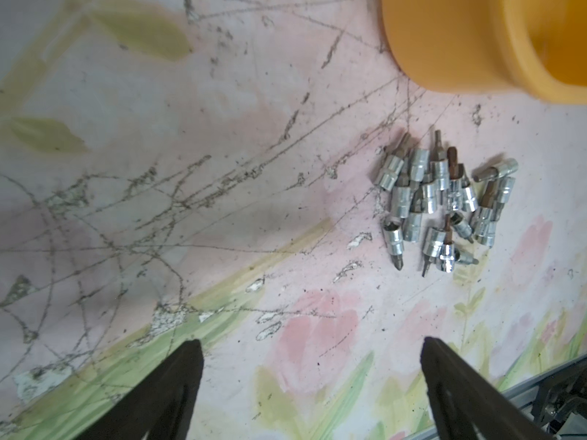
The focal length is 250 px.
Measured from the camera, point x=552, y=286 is 25.0 cm away.
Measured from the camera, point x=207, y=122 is 10.7 cm away.
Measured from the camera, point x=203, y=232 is 11.9 cm away.
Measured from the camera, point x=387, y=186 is 13.4 cm away.
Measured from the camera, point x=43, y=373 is 11.5 cm away.
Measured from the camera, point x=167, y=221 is 11.3 cm away.
